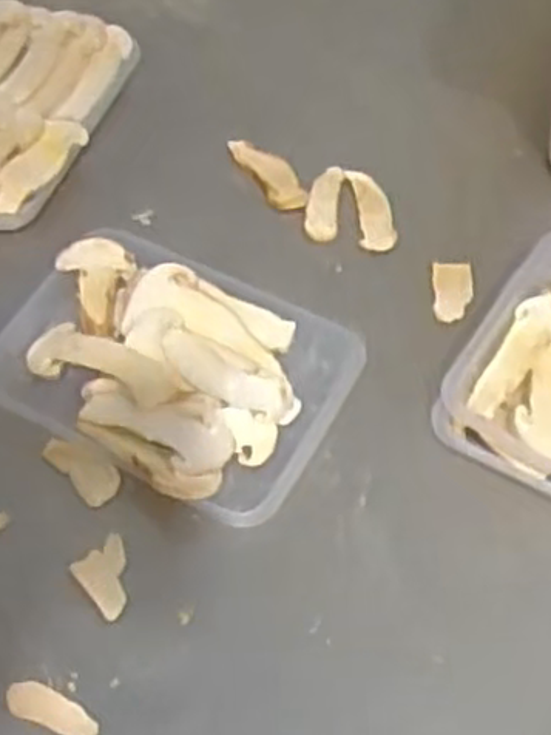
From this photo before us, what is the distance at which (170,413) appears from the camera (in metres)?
0.543

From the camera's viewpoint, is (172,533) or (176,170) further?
(176,170)

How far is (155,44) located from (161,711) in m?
0.445

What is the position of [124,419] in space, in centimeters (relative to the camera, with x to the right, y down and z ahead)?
(-7.9, 2.7, 54.2)

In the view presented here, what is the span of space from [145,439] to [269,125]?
0.245m

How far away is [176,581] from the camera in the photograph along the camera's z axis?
1.672 feet

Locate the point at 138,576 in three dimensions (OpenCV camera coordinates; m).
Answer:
(-0.068, 0.104, 0.512)

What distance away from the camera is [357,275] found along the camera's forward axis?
0.624 m

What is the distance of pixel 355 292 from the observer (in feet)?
2.024

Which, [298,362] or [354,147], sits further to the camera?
[354,147]

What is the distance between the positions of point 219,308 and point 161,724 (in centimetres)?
22.6

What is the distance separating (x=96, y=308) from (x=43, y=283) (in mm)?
33

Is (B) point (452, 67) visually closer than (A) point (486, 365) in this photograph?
No

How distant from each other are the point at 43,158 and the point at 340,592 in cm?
31.1

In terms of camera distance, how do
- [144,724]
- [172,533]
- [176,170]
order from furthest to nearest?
1. [176,170]
2. [172,533]
3. [144,724]

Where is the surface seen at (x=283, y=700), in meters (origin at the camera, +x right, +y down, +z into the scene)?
(0.003, 0.156, 0.486)

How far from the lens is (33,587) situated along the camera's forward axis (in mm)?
508

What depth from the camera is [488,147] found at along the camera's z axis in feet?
2.217

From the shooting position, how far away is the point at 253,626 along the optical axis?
19.72 inches

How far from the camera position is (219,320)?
1.898ft

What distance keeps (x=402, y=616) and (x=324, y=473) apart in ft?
0.272

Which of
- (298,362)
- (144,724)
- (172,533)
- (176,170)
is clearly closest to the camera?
(144,724)

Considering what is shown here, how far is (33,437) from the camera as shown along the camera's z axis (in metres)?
0.545
